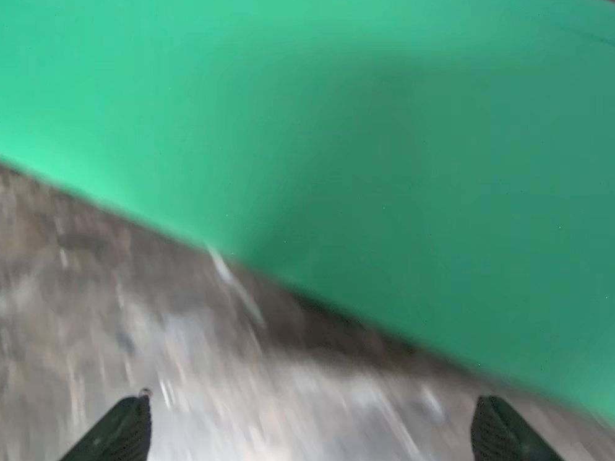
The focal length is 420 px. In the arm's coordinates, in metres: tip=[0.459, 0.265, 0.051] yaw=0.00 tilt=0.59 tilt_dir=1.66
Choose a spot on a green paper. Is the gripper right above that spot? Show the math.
Green paper: pixel (471, 150)
Spot straight below the gripper: (313, 368)
Gap right in the picture ≈ 0.050 m
Gap up in the picture ≈ 0.064 m
Picture right, in the arm's axes = (cos(yaw), sin(yaw)) = (cos(0.00), sin(0.00)) = (1.000, 0.000)
Picture up, in the arm's axes = (-sin(yaw), cos(yaw)) = (0.000, 1.000)
Move = gap right × picture right + gap up × picture up = 0.050 × (1.000, 0.000) + 0.064 × (0.000, 1.000) = (0.050, 0.064) m
Target = tip + move = (0.459, 0.265) + (0.050, 0.064) = (0.509, 0.329) m
Distance to move = √(0.050² + 0.064²) = 0.081 m
Lined up (within 0.02 m)? 0.081 ≥ 0.02, so no
